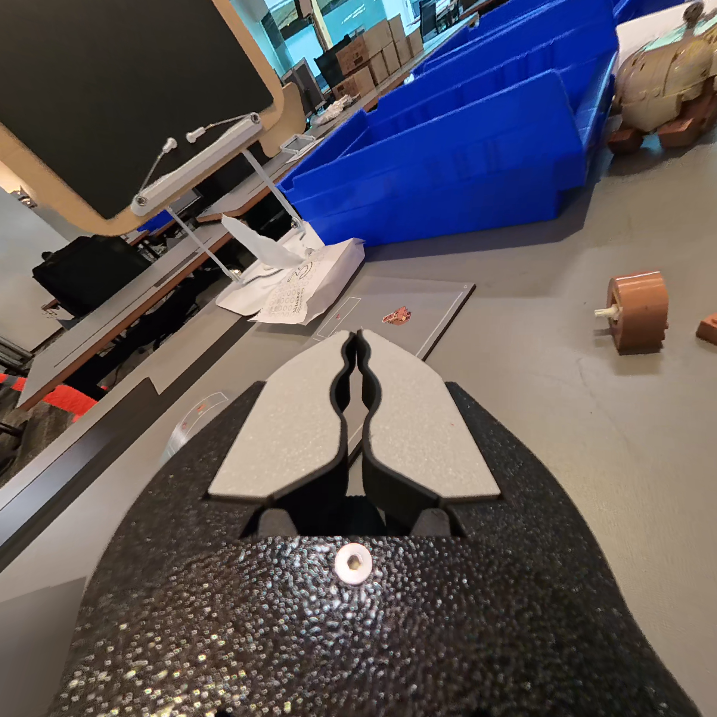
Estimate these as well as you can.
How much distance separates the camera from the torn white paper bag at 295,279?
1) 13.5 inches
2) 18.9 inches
1
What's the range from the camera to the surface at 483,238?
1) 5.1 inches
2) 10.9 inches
2
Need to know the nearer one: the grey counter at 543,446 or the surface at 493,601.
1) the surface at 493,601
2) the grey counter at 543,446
1
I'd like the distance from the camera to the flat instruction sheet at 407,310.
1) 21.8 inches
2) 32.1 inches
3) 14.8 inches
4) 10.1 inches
4
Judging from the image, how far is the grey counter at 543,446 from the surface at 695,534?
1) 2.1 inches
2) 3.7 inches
1
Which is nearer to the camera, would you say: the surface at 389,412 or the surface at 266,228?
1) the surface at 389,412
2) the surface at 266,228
1
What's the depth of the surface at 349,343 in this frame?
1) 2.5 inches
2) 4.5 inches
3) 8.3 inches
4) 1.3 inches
2
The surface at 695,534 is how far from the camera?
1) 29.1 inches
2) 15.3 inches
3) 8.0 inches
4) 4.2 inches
4
